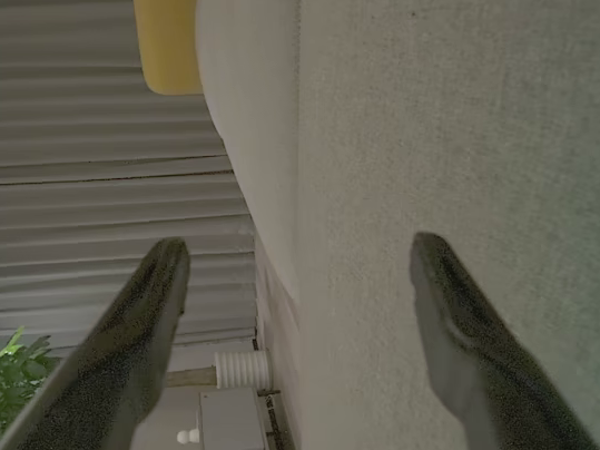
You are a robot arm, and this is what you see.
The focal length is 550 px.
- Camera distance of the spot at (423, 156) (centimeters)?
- Maybe 18.6 cm.
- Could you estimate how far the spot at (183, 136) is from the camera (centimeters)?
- About 378.9 cm from the camera.
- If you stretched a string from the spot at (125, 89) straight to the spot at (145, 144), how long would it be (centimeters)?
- I get 38.5 cm.
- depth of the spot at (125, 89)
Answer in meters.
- Around 3.604 m.
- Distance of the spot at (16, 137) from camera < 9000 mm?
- yes
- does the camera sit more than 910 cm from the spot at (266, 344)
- no
